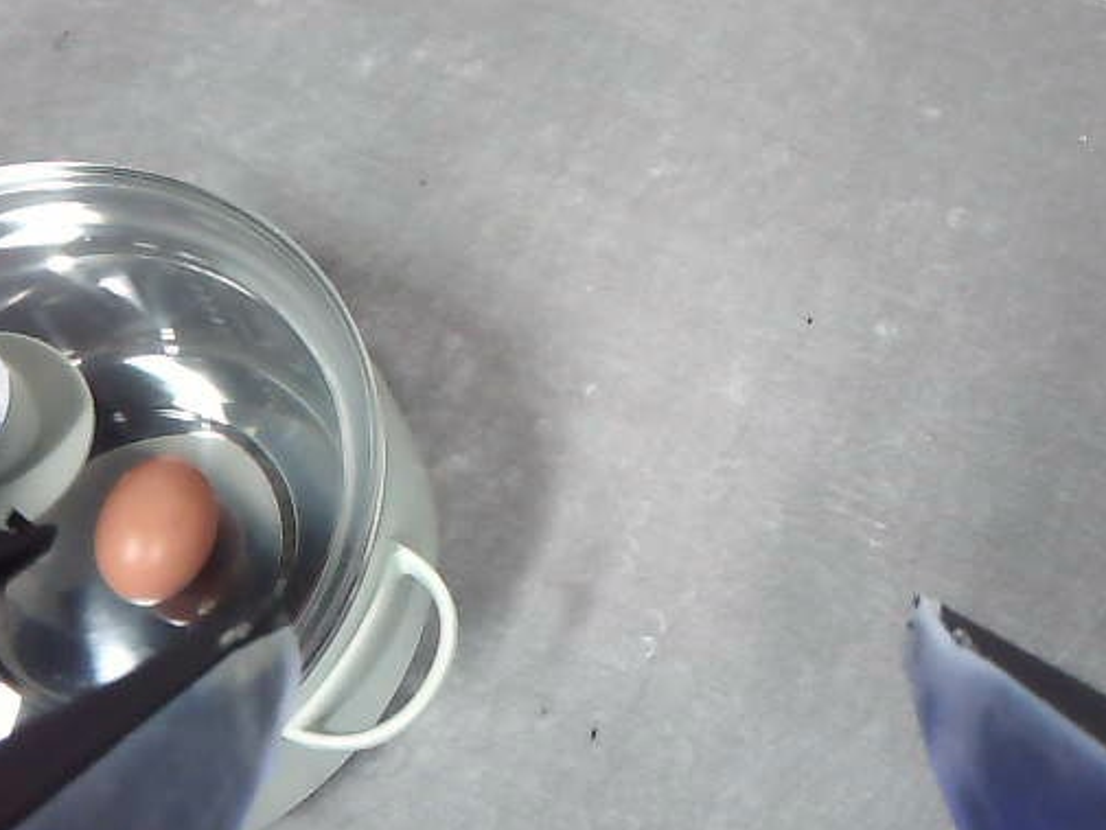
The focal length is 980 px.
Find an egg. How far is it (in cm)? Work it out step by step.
Position in the image: (156, 528)
Edge pixels: (107, 494), (205, 567)
Span in the image = √((205 − 107)² + (567 − 494)²) = 122 px
Real span ≈ 4.6 cm
Distance from the camera = focal length × real span ÷ span in the image = 980 × 4.6 ÷ 122 = 37.0 cm
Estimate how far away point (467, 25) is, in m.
0.590
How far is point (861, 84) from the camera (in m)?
0.581
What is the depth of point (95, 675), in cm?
40.8
